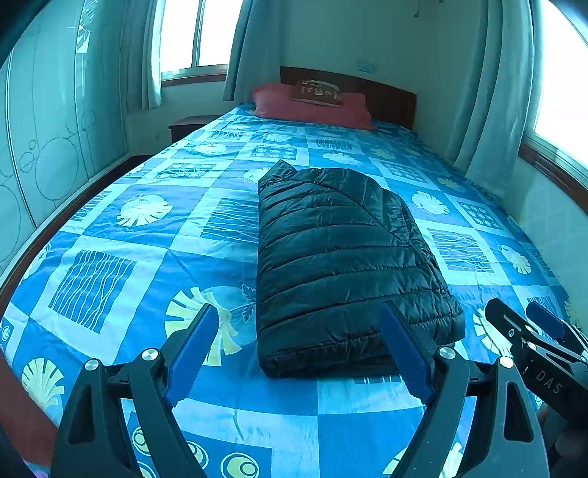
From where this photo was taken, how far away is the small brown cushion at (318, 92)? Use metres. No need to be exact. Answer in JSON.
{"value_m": 1.3}

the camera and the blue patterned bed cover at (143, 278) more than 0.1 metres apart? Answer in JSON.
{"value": true}

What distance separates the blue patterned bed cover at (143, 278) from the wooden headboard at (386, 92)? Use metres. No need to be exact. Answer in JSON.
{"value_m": 2.0}

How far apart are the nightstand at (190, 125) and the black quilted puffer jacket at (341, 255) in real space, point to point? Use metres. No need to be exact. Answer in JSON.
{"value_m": 1.8}

